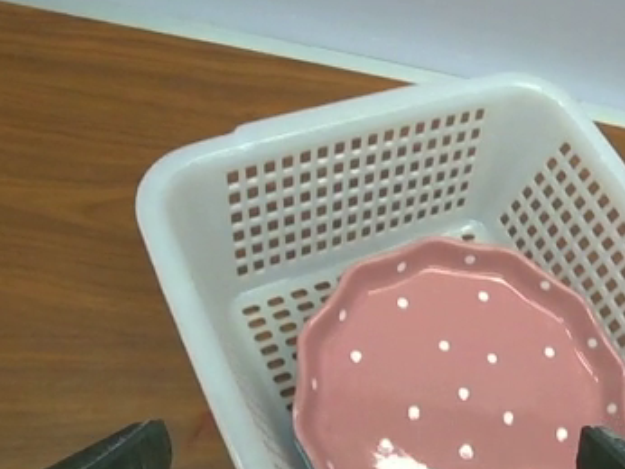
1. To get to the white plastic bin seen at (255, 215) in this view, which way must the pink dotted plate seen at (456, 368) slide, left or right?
Left.
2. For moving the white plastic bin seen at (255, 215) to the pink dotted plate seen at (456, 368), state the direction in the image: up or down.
Down.
